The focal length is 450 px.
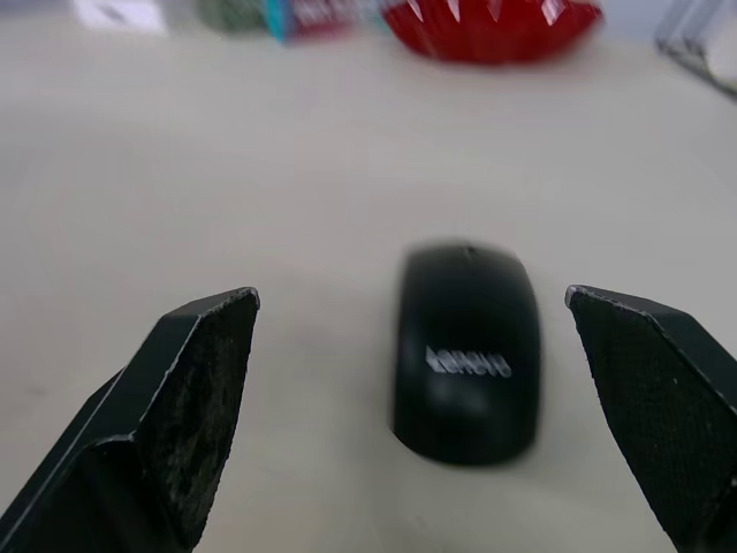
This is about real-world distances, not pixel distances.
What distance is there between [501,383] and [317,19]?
560 mm

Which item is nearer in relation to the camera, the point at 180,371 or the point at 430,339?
the point at 180,371

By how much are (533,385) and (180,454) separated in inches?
4.61

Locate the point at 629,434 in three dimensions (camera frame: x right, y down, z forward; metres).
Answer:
(0.046, 0.029, 0.080)

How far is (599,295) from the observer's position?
9.0 cm

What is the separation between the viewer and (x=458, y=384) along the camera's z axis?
0.146 metres

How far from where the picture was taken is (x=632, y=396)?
3.06 inches

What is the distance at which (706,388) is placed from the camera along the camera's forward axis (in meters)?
0.061

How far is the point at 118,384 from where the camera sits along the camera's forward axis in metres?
0.061

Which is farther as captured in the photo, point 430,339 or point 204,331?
point 430,339

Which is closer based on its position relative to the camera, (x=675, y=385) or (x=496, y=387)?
(x=675, y=385)

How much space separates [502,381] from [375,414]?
0.047 metres

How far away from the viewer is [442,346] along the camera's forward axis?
0.156 m

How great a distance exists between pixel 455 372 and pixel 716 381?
91 millimetres

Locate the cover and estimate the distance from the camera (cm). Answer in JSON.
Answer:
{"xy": [466, 349], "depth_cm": 15.4}

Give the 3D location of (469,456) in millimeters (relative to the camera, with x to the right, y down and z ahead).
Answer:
(31, 57, 140)

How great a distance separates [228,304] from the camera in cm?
8.4

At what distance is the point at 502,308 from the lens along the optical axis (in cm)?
17.0
